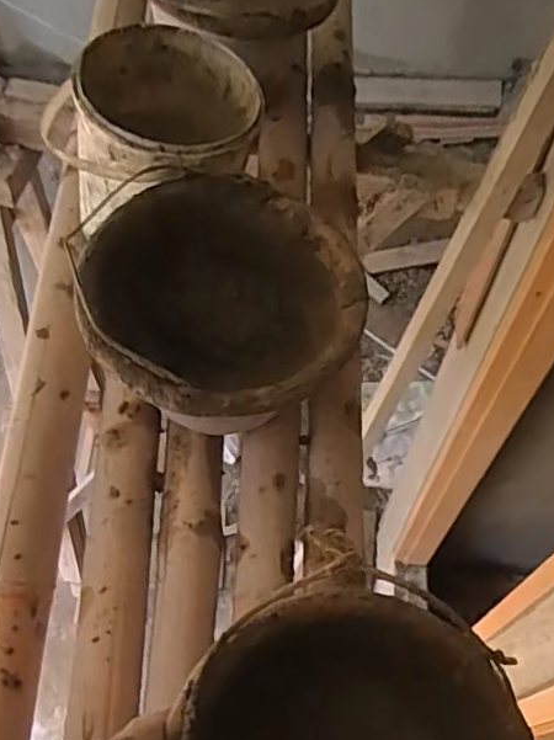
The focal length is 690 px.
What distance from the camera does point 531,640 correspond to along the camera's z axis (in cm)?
92.1

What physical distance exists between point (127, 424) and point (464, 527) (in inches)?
81.29

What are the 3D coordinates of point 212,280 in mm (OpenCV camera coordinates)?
(-67, -91, 736)

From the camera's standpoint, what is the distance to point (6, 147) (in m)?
1.181

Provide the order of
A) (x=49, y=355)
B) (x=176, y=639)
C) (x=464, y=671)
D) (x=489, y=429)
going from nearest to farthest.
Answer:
(x=464, y=671) → (x=176, y=639) → (x=49, y=355) → (x=489, y=429)

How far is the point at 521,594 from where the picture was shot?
3.205ft

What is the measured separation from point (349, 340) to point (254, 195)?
19.0cm

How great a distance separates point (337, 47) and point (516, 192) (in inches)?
14.58

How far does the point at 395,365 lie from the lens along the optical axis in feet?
4.603

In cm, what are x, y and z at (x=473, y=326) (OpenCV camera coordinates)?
(40.7, -8.6, 145.4)

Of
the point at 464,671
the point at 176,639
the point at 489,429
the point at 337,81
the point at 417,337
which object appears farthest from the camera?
the point at 489,429

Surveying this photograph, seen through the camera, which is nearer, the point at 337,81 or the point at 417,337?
the point at 337,81

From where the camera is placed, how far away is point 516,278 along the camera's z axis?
49.38 inches

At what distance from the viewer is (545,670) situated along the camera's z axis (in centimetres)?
88.4

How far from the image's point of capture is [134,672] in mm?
618

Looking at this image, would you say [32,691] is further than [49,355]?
No

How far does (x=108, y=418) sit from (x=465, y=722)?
0.458 m

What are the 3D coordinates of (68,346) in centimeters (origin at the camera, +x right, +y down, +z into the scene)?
(-23.5, -2.5, 79.1)

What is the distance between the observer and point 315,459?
2.473 feet

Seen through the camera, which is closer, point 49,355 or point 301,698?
point 301,698

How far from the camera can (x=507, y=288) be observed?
128.5cm

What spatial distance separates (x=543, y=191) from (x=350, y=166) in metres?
0.341

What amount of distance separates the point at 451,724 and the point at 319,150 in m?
0.807
